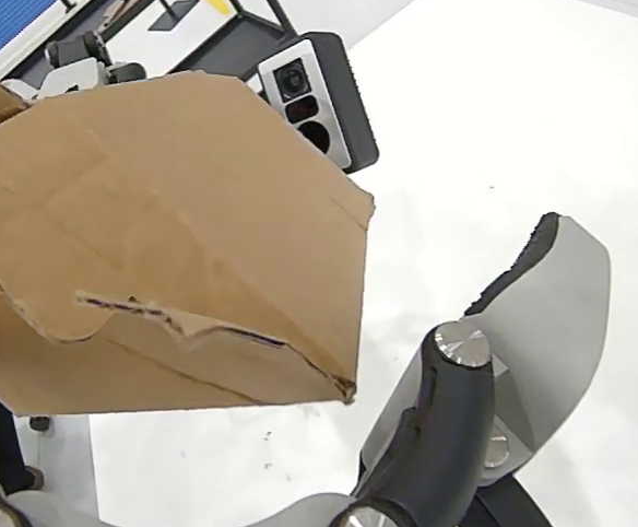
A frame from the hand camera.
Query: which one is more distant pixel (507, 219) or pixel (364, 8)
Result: Pixel (364, 8).
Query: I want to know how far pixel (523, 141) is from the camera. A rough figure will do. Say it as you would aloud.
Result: Forty-four centimetres.
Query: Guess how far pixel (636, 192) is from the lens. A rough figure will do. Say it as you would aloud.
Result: Thirty-eight centimetres.
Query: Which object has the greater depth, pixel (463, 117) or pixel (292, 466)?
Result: Pixel (463, 117).
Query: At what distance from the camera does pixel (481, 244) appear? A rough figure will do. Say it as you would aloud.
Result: Forty-one centimetres.
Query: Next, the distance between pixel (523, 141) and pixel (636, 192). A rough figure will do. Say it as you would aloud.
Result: Nine centimetres.
